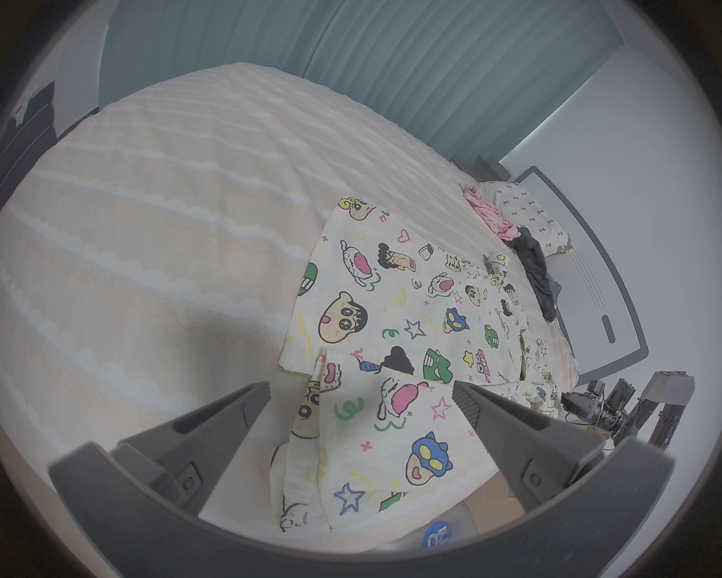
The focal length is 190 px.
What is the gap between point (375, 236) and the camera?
254 millimetres

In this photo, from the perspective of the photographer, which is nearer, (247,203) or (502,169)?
(247,203)

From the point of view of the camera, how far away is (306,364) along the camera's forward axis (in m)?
0.137

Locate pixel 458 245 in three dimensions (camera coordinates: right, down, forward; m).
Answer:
(0.222, -0.097, 0.406)

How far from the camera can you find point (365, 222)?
248 mm

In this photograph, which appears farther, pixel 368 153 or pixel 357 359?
pixel 368 153

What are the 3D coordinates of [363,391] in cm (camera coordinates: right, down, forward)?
(0.2, 7.8, 13.8)

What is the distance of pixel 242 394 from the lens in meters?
0.069

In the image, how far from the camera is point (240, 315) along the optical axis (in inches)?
5.27

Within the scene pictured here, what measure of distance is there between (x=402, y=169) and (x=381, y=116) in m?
0.720

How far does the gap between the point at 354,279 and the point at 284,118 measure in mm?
404

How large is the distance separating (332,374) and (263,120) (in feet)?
1.467

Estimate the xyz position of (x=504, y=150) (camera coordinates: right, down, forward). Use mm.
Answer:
(1272, -1228, 1246)

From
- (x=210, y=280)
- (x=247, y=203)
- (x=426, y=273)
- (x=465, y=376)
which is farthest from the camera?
(x=426, y=273)

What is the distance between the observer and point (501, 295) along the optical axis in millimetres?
402

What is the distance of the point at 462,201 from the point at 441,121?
981mm

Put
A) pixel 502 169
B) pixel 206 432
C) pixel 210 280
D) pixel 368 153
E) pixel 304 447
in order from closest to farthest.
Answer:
pixel 206 432, pixel 304 447, pixel 210 280, pixel 368 153, pixel 502 169

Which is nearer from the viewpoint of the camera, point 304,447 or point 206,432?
point 206,432

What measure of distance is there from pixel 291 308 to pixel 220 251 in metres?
0.082

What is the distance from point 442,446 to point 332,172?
383 mm

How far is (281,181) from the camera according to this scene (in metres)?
0.221

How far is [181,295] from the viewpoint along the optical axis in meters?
0.115

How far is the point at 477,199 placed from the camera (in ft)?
2.291
